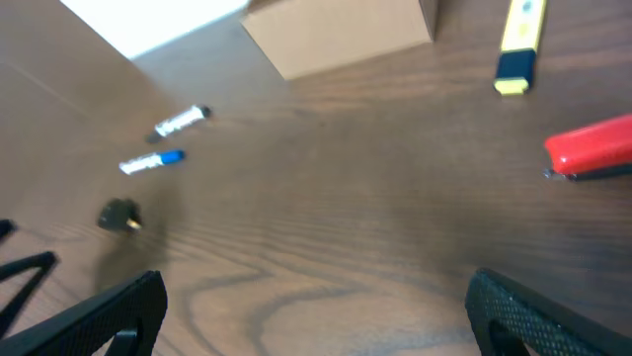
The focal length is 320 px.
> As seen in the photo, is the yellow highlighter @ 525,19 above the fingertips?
Yes.
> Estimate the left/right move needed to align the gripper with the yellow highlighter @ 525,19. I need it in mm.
About 172 millimeters to the right.
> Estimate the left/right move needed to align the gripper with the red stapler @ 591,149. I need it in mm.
About 150 millimeters to the right.
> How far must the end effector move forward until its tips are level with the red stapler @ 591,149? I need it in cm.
Something like 9.2 centimeters.
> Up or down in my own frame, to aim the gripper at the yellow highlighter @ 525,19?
Shift up.
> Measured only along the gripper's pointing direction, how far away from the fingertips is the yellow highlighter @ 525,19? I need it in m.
About 0.218 meters, forward only.
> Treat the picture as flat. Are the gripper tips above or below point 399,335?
The gripper tips appear above point 399,335 in the picture.
